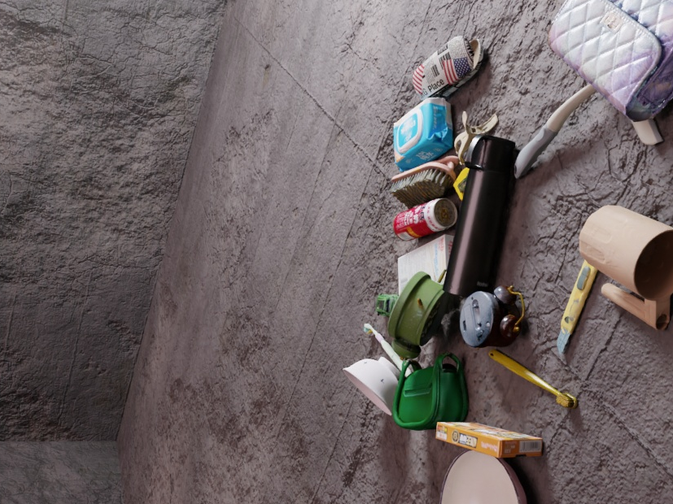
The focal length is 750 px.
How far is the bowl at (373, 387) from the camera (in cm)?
132.4
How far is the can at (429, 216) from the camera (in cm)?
128.3
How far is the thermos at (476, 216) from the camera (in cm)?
112.6
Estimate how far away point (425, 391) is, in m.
1.161
